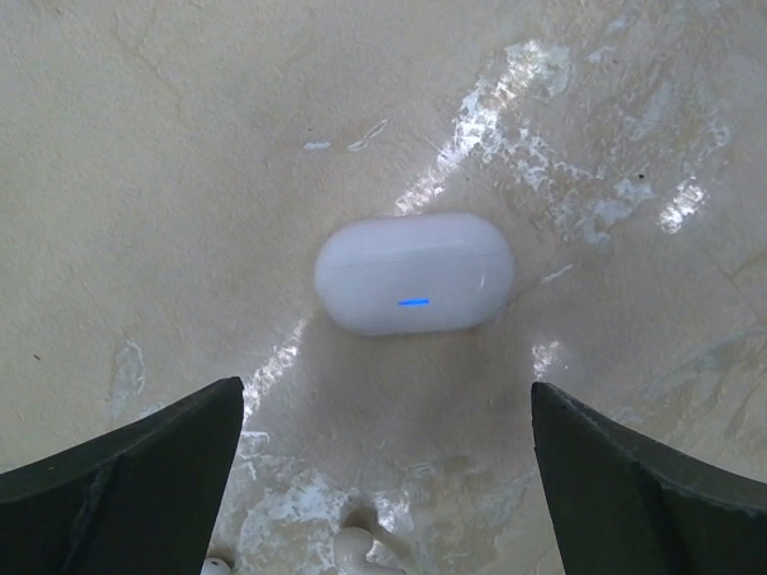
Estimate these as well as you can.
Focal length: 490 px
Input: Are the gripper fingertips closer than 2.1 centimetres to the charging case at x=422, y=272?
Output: no
